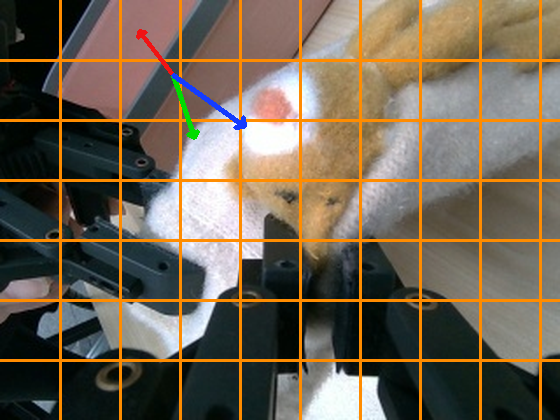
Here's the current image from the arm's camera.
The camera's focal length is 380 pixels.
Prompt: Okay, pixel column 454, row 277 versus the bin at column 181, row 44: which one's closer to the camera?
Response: pixel column 454, row 277

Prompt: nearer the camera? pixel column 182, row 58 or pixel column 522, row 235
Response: pixel column 522, row 235

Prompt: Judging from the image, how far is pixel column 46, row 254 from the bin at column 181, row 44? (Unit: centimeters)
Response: 15.7 centimetres

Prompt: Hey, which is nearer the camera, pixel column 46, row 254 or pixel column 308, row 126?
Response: pixel column 308, row 126

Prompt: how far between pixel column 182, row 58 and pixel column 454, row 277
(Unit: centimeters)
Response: 19.4 centimetres

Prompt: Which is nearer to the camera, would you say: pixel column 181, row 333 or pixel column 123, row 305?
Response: pixel column 181, row 333

